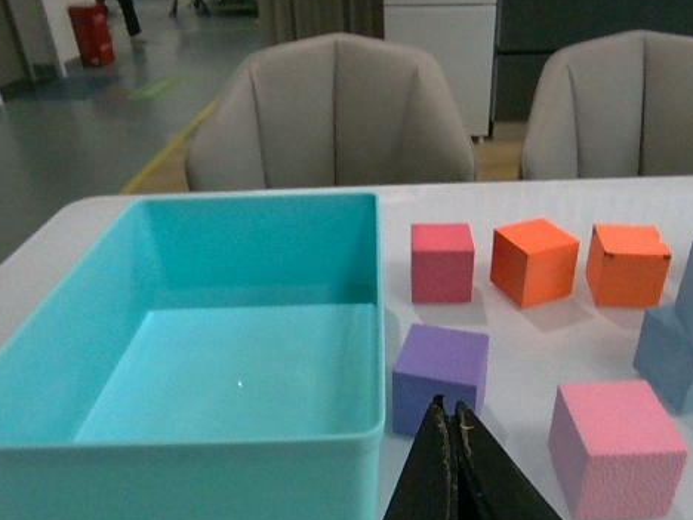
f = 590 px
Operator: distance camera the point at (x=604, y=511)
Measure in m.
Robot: Approximately 0.333 meters.
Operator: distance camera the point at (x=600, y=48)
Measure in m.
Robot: Approximately 0.923 meters.
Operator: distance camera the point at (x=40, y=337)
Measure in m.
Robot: Approximately 0.402 meters.
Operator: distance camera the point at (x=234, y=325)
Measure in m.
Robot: Approximately 0.551 meters.
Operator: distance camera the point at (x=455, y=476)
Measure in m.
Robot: Approximately 0.079 meters.
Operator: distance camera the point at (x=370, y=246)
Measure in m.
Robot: Approximately 0.571 meters.
